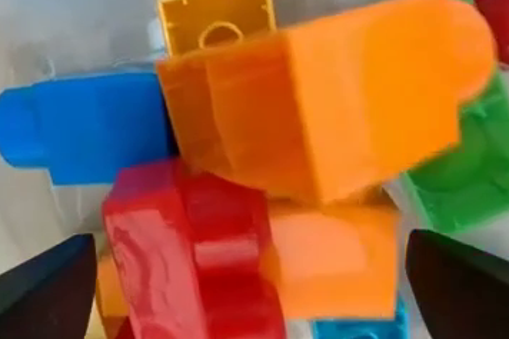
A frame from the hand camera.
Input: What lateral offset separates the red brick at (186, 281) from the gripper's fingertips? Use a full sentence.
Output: Centering the tool tip on the red brick at (186, 281) calls for a sideways translation of 1.9 centimeters to the left.
